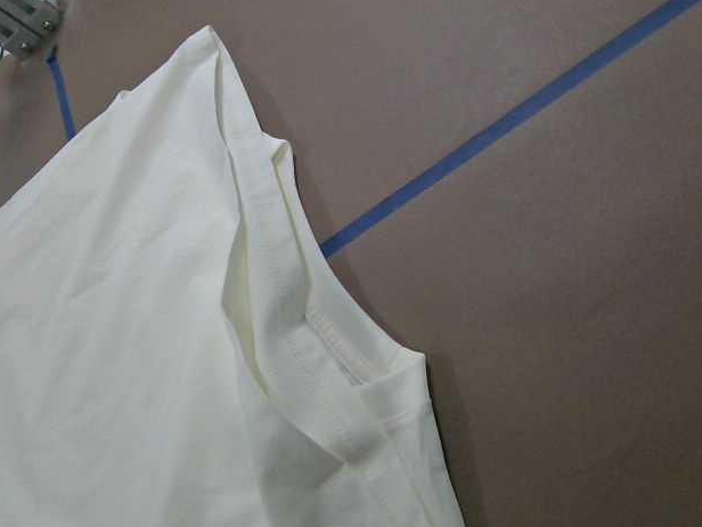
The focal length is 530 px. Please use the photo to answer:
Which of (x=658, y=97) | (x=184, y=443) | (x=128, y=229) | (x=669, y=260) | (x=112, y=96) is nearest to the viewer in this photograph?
(x=669, y=260)

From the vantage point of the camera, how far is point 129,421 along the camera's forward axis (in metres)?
0.335

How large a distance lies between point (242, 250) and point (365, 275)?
0.266ft

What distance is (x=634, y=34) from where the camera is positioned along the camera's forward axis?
10.41 inches

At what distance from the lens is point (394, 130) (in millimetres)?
314

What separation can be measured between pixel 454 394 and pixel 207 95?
0.281m

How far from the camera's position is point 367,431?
0.859 feet

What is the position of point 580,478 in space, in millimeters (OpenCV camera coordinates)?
(98, 91, 223)

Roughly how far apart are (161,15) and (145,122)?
105 millimetres

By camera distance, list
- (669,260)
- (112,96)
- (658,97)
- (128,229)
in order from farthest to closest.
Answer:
(112,96)
(128,229)
(658,97)
(669,260)

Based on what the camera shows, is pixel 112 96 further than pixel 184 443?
Yes

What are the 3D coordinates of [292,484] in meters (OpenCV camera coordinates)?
(-0.030, 0.111, 0.265)

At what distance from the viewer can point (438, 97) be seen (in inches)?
12.05

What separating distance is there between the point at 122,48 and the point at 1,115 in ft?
0.538

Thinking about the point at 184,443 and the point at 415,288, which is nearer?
the point at 415,288

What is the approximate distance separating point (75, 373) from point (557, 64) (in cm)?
36.7

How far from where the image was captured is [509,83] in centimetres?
28.8

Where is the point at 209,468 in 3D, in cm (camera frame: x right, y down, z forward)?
(-8.0, 11.6, 29.8)

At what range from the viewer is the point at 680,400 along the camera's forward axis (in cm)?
21.5

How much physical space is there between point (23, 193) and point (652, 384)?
49.7 centimetres

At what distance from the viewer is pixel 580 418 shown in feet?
0.752

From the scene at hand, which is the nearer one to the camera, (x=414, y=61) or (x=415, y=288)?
(x=415, y=288)

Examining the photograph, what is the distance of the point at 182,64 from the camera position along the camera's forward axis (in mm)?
413
